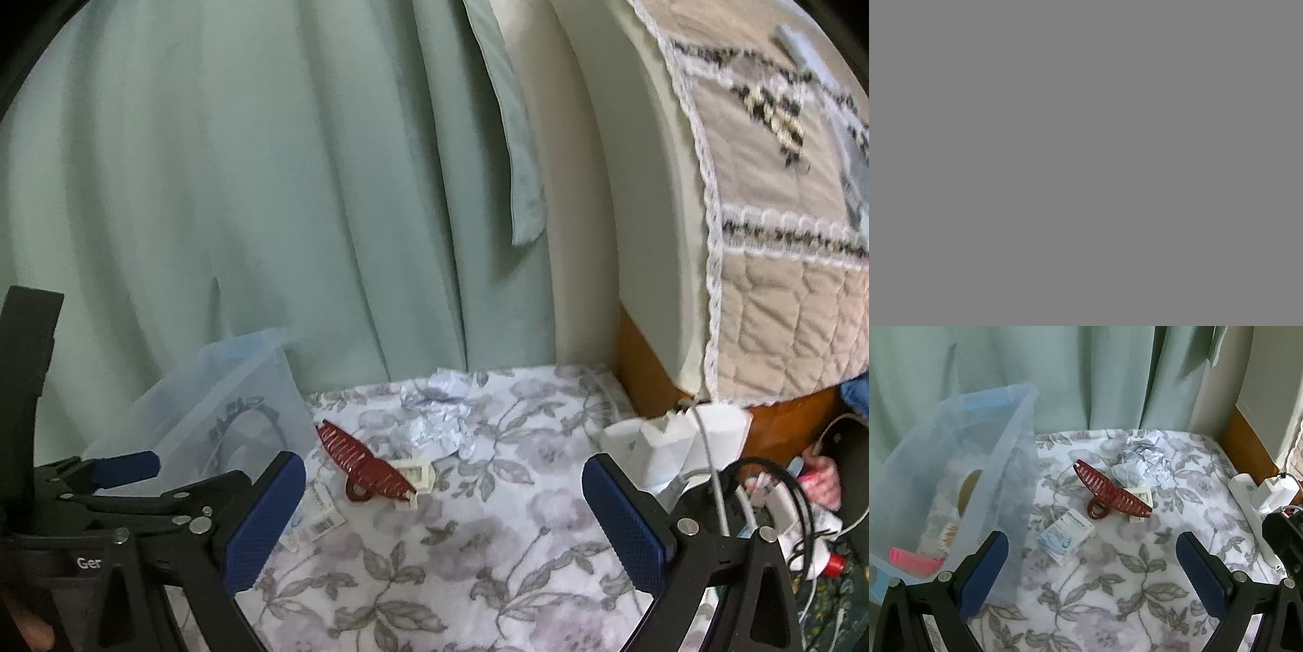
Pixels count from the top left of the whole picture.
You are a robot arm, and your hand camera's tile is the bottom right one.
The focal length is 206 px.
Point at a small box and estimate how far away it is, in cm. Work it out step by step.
Pixel: (1067, 536)
Edge pixels: (1047, 554), (1085, 517)
Size in the image = sqrt((1085 - 1047)^2 + (554 - 517)^2) = 53 px
Physical size ≈ 6.9 cm
Depth = focal length * physical size / size in the image = 206 * 6.9 / 53 = 26.8 cm
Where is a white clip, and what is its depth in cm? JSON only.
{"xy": [1142, 496], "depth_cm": 29.4}
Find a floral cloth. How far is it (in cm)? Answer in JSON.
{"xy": [1125, 580], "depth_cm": 23.3}
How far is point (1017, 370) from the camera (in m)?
0.307
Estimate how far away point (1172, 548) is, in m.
0.258
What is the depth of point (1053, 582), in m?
0.234
